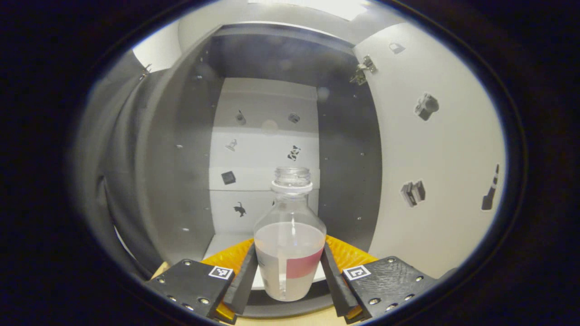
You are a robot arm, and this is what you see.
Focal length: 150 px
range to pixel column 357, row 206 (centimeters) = 30.8
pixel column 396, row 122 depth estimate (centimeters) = 19.8
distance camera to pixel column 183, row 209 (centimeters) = 20.4
